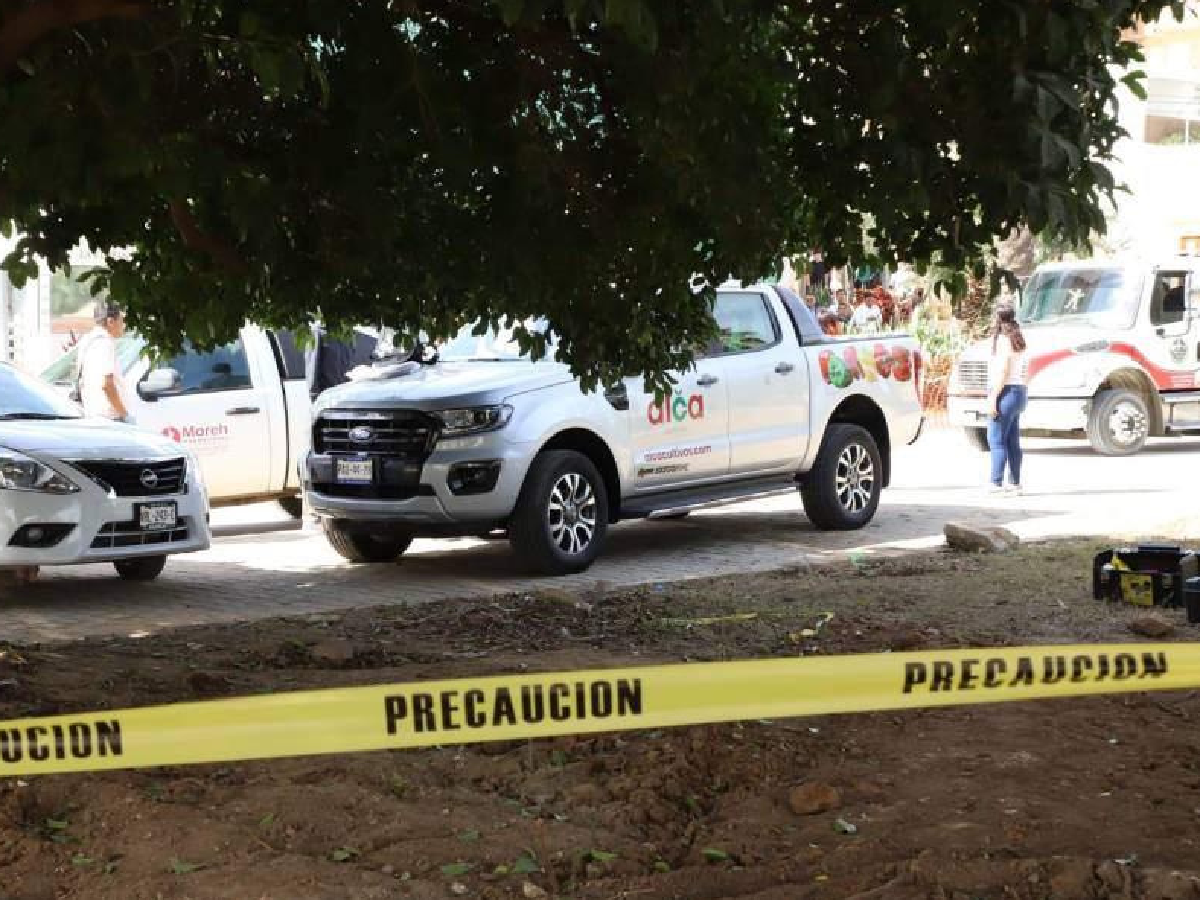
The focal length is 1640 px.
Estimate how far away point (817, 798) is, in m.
5.281
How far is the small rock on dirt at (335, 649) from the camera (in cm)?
776.6
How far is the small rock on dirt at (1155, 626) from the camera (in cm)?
809.4
